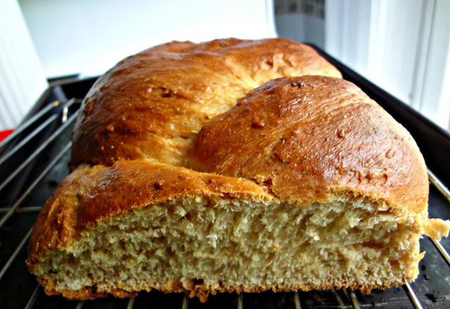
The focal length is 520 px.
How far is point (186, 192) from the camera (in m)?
0.156
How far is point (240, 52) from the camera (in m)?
0.213
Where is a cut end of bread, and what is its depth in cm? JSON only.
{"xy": [239, 250], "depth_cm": 17.0}
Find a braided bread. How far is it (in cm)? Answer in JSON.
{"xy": [231, 179], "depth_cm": 15.6}
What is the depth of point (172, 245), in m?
0.169
